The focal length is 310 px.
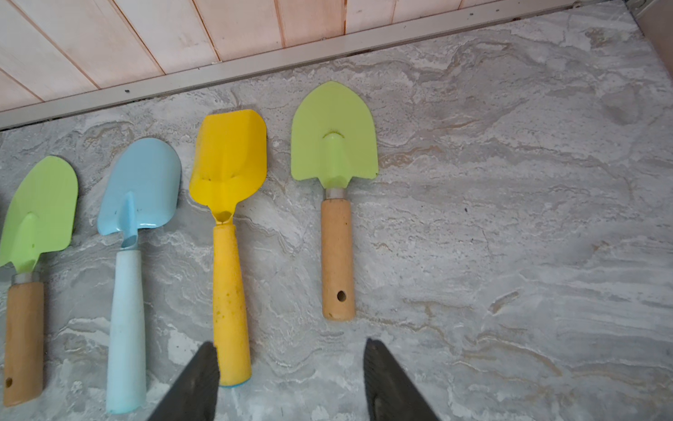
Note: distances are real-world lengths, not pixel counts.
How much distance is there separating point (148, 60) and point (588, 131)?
39.7 cm

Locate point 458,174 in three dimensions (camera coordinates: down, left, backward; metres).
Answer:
(-0.028, -0.095, -0.259)

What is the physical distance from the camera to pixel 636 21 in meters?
0.29

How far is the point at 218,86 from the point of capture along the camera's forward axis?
275mm

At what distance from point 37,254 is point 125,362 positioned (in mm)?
120

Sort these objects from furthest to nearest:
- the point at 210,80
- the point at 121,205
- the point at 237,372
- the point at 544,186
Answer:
the point at 210,80 → the point at 544,186 → the point at 121,205 → the point at 237,372

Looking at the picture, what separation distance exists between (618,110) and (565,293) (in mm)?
148

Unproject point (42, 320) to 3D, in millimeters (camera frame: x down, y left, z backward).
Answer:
(85, 242, -227)

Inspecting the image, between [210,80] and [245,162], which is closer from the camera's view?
[245,162]

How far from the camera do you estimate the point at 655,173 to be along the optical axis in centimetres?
26.2

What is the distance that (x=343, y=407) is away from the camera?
0.22 metres

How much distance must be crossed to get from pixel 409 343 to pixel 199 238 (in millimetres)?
178

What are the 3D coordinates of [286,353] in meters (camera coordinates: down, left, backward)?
(0.097, 0.038, -0.229)

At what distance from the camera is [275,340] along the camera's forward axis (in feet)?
0.76

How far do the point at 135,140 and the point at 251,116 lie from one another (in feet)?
0.38

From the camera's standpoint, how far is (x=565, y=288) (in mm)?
243

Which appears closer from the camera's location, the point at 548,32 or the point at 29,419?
the point at 29,419

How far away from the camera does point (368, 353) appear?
0.09 meters

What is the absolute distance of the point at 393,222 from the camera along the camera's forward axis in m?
0.25

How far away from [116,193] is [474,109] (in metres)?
0.31

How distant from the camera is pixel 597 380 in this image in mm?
231

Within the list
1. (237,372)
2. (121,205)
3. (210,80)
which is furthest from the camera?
(210,80)

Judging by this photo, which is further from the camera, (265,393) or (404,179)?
(404,179)
